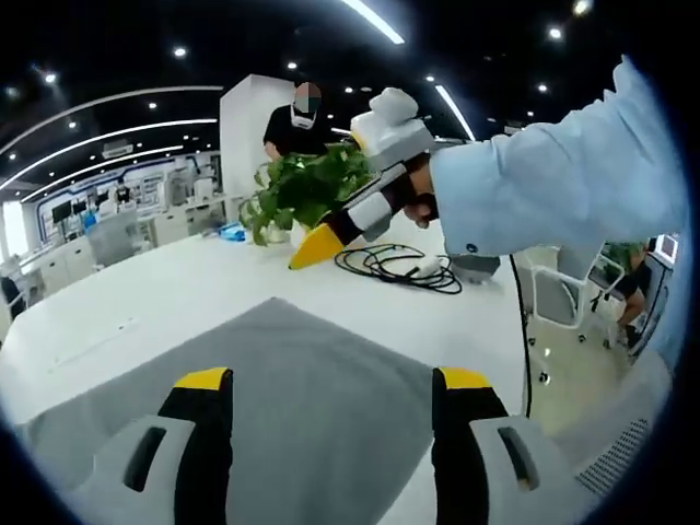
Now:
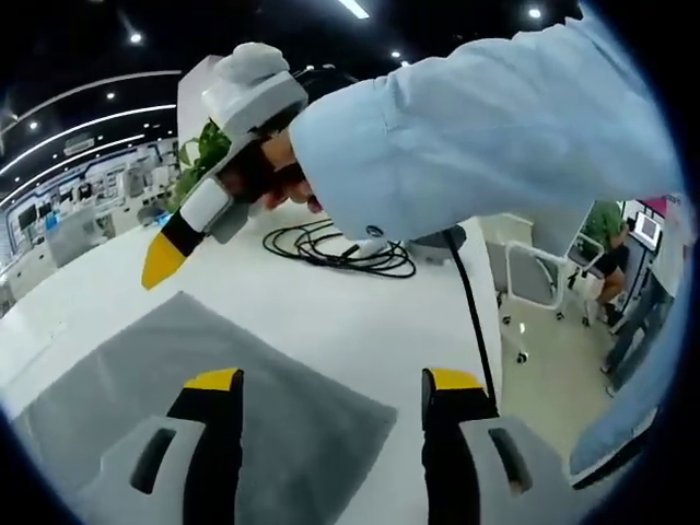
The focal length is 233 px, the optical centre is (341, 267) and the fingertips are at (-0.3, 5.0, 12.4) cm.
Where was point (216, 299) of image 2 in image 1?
[307, 304]
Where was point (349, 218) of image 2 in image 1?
[457, 237]
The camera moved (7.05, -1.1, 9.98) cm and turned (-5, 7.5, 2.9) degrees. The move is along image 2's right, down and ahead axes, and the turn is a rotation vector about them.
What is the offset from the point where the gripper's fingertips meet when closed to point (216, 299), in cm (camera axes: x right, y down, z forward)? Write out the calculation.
In image 1: (307, 304)
Lens distortion: too large to triangulate
Depth ≈ 30.1 cm
Right of the camera ≈ -18.3 cm
Down from the camera ≈ 4.6 cm
From the fingertips = (right, down, depth) - fingertips = (-18.3, 4.6, 30.1) - (-0.3, 5.0, 12.4) = (-18.0, -0.4, 17.7) cm
Between the fingers? no
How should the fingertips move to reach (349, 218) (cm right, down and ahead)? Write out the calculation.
In image 1: (457, 237)
Lens distortion: too large to triangulate
Depth ≈ 14.4 cm
Right of the camera = (x - centre x) × depth / focal length = (349 - 341) × 14.4 / 233 = 0.5 cm
Down from the camera = (y - centre y) × depth / focal length = (218 - 267) × 14.4 / 233 = -3.0 cm
From the fingertips = (right, down, depth) - fingertips = (0.5, -3.0, 14.4) - (-0.3, 5.0, 12.4) = (0.8, -8.0, 2.0) cm
Between the fingers? no
